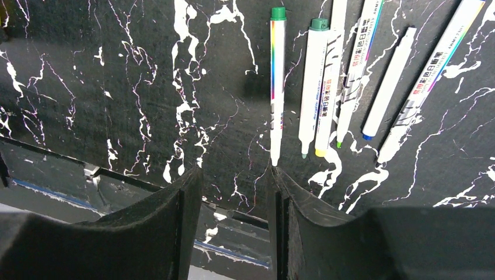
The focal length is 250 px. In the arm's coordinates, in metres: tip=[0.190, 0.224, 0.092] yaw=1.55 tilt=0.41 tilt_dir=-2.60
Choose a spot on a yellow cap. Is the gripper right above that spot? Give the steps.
Yellow cap: at (320, 153)
Going straight down, the gripper lands at: (257, 116)
Offset right in the image ≈ 0.057 m
Offset up in the image ≈ -0.026 m
Image right, in the arm's axes = (cos(yaw), sin(yaw)) = (cos(1.55), sin(1.55)) = (0.021, 1.000)
Image up, in the arm's axes = (-sin(yaw), cos(yaw)) = (-1.000, 0.021)
Move = offset right · image right + offset up · image up = 0.057 · (0.021, 1.000) + (-0.026) · (-1.000, 0.021) = (0.027, 0.056) m
Target = tip + move = (0.190, 0.224) + (0.027, 0.056) = (0.217, 0.280) m
Distance to move = √(0.027² + 0.056²) = 0.062 m
Lined up (within 0.02 m)? 0.062 ≥ 0.02, so no
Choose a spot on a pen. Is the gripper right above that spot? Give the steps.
Pen: at (403, 49)
Going straight down, the gripper lands at: (257, 116)
Offset right in the image ≈ 0.097 m
Offset up in the image ≈ 0.060 m
Image right, in the arm's axes = (cos(yaw), sin(yaw)) = (cos(1.55), sin(1.55)) = (0.021, 1.000)
Image up, in the arm's axes = (-sin(yaw), cos(yaw)) = (-1.000, 0.021)
Move = offset right · image right + offset up · image up = 0.097 · (0.021, 1.000) + 0.060 · (-1.000, 0.021) = (-0.058, 0.098) m
Target = tip + move = (0.190, 0.224) + (-0.058, 0.098) = (0.132, 0.322) m
Distance to move = √((-0.058)² + 0.098²) = 0.114 m
Lined up (within 0.02 m)? 0.114 ≥ 0.02, so no
